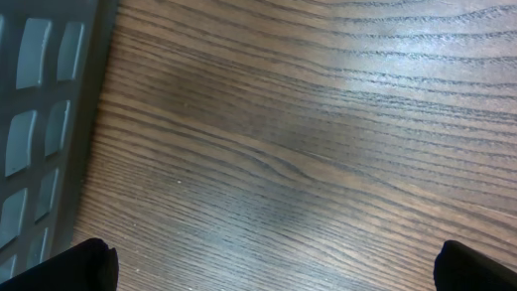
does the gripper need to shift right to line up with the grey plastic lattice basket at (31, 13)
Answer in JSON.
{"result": false}

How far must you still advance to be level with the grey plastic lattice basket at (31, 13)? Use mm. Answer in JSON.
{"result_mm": 44}

